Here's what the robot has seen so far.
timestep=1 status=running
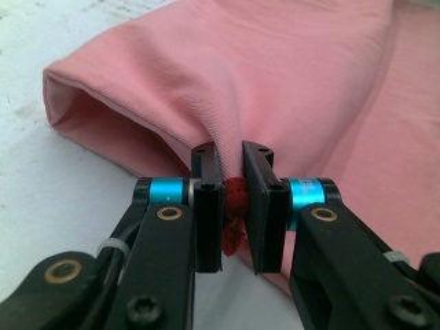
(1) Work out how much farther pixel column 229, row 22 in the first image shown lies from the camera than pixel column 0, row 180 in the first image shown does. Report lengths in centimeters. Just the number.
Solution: 11.0
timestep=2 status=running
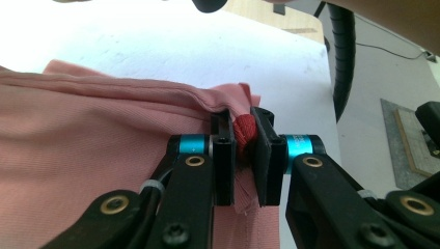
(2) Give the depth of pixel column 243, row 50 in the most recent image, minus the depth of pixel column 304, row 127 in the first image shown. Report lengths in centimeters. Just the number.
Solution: 11.1
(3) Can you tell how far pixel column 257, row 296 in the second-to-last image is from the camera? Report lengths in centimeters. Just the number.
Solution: 11.9
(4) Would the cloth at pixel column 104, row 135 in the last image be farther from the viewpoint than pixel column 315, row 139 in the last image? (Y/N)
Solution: Y
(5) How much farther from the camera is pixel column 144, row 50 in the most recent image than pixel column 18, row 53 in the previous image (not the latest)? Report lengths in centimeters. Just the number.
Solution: 5.2
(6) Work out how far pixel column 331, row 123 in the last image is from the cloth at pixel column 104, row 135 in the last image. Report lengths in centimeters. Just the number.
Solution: 20.5
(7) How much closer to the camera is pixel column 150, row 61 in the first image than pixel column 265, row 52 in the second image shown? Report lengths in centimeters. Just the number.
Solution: 12.9
